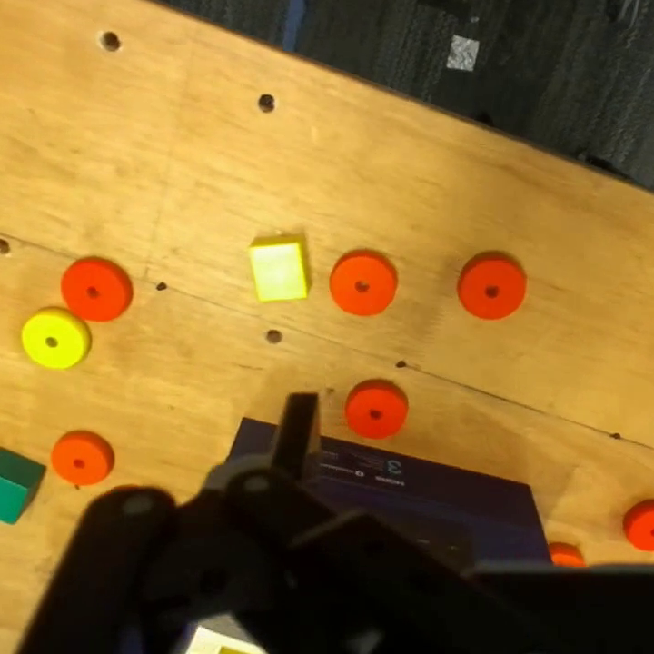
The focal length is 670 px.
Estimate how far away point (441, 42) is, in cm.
111.0
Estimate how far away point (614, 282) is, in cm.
37.2
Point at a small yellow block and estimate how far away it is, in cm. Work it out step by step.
Position in the image: (279, 269)
Edge pixels: (275, 236), (282, 300)
Span in the image = √((282 − 275)² + (300 − 236)²) = 64 px
Physical span ≈ 3.5 cm
Depth = focal length × physical span / span in the image = 670 × 3.5 / 64 = 36.6 cm
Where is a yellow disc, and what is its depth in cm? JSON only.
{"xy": [55, 339], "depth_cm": 38.6}
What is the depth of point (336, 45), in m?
1.121
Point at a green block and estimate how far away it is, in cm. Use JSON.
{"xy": [6, 486], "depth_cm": 41.5}
